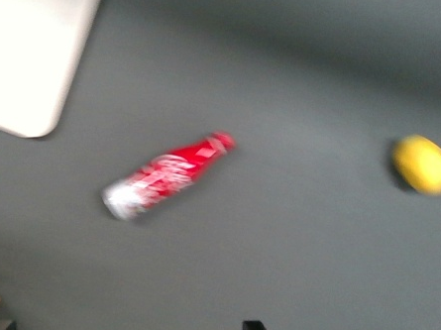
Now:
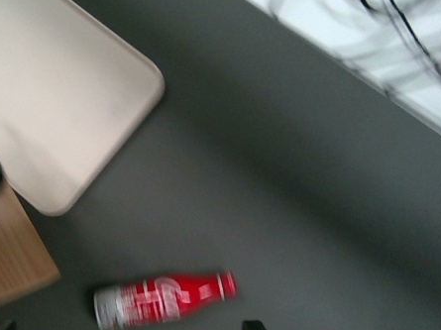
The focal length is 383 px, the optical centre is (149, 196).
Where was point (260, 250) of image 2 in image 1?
[243, 102]
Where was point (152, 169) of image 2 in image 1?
[119, 60]
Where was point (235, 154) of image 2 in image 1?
[192, 18]
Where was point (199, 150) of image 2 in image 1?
[157, 26]
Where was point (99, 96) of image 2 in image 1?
[44, 5]
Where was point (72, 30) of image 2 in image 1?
out of view
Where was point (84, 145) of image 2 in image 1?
[47, 58]
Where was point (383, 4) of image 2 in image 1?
out of view
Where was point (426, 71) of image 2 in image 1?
out of view
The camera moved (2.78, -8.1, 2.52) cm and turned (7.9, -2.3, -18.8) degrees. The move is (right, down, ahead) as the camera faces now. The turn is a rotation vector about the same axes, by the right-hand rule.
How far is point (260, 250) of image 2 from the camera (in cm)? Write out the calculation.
In image 1: (243, 102)
Lens distortion: small
Without the rotation = (243, 102) rotated by (-7.9, 2.3, 18.8) degrees = (274, 192)
Parallax in y = 192 - 250 = -58 px
Pixels from centre = 192 - 196 = -4 px
Depth = (focal length × move down - pixels from centre × move ahead) / parallax = (383 × (-8.1) - (-4) × 2.52) / (-58) = (-3102.3 - (-10.08)) / (-58) = -3092.22 / (-58) = 53.3 cm
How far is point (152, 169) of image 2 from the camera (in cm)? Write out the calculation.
In image 1: (119, 60)
Lens distortion: small
Without the rotation = (119, 60) rotated by (-7.9, 2.3, 18.8) degrees = (170, 116)
Parallax in y = 116 - 169 = -53 px
Pixels from centre = 116 - 196 = -80 px
Depth = (focal length × move down - pixels from centre × move ahead) / parallax = (383 × (-8.1) - (-80) × 2.52) / (-53) = (-3102.3 - (-201.6)) / (-53) = -2900.7 / (-53) = 54.7 cm
